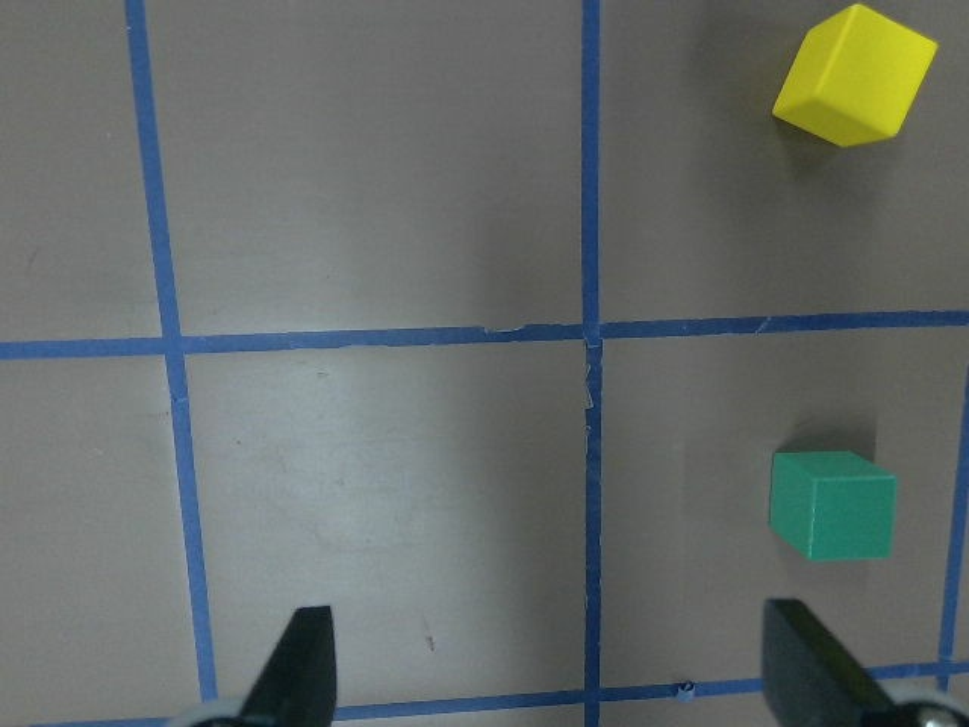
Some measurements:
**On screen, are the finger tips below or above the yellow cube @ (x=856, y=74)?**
Below.

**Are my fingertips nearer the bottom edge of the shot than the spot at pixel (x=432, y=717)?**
No.

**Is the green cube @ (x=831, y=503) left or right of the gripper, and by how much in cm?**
17.7 cm right.

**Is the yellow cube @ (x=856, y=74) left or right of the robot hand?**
Right.

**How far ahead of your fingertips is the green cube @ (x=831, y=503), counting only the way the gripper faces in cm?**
Approx. 22.8 cm.

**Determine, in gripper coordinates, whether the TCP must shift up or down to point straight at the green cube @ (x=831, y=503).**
Down.

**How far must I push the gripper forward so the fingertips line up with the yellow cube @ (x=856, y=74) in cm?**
Approx. 21.2 cm.

